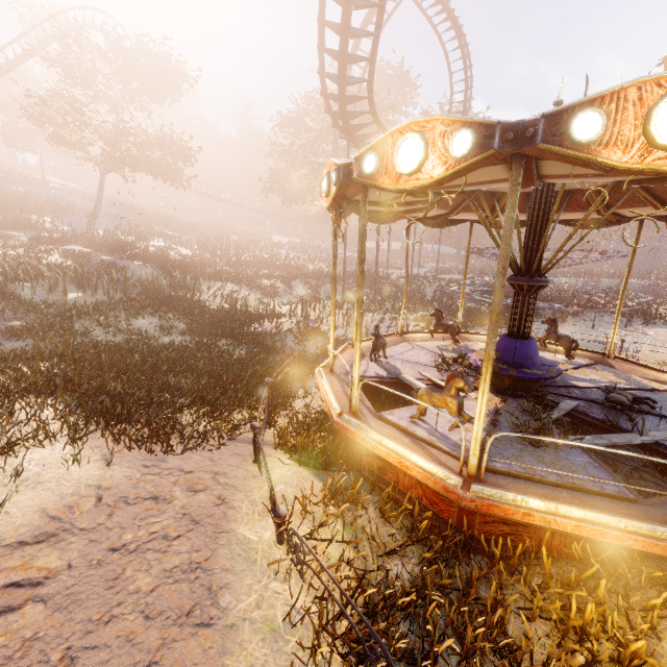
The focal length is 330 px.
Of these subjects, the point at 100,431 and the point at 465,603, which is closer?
the point at 465,603

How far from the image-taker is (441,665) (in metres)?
3.08

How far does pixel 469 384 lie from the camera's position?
14.6ft

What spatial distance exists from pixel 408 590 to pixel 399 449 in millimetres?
1451

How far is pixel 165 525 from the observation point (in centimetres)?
380

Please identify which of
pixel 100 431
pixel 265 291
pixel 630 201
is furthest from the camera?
pixel 265 291

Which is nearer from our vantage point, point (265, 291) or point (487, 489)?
point (487, 489)

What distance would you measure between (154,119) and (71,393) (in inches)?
3337

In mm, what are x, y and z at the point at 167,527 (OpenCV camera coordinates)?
(-1885, 2204, 3781)

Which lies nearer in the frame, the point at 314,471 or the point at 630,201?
the point at 314,471

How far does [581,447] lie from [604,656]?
8.70 ft

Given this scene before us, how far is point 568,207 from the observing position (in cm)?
726

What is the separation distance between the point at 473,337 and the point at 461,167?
791cm

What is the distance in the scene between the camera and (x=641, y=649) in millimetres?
2771

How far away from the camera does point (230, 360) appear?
10.4 m

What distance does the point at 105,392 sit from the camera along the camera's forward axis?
6609mm

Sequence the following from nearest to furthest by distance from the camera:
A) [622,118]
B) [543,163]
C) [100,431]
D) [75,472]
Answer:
[622,118] < [543,163] < [75,472] < [100,431]

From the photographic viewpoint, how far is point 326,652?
2.87m

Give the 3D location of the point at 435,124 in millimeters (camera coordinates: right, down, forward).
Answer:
(990, -2035, 3248)

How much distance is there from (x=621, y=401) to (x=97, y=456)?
27.1 ft

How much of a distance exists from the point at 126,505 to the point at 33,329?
8.36m

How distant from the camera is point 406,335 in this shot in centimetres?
1022

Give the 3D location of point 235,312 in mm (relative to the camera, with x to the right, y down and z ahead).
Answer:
(-4483, -972, 15180)
